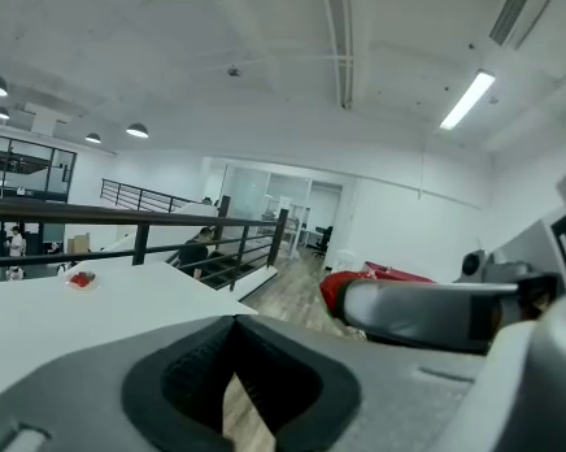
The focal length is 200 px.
> Next, the distance between the spot at column 181, row 308 and the plate at column 81, row 277.
0.39 m.
> Range to the plate at column 81, row 277?
0.44 m.
> How much farther away does the spot at column 98, row 94 sit than the spot at column 181, row 308?
2.35 m.
> At what distance from the camera does the spot at column 271, row 276 appear?
3.46 m.
> Check: the spot at column 327, row 108 nearer than 8 m to camera? Answer yes or no.
Yes.
